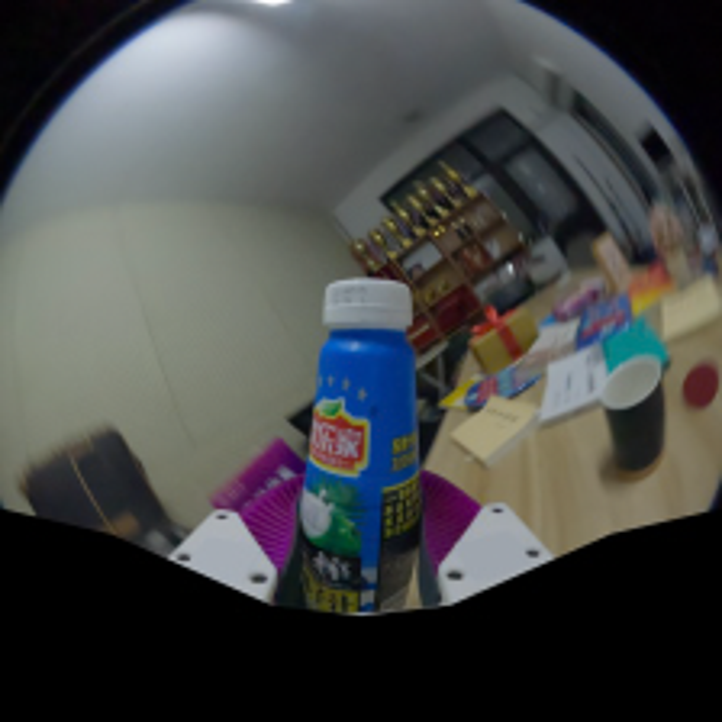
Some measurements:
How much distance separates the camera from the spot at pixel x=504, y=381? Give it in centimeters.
66.1 cm
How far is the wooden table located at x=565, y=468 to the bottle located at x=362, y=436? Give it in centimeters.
34.1 cm
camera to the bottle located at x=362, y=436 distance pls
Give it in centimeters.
9.0 cm
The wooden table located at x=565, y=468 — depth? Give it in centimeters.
27.2 cm
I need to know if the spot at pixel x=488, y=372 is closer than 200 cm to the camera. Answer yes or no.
Yes
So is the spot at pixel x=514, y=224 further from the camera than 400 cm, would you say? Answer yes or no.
No
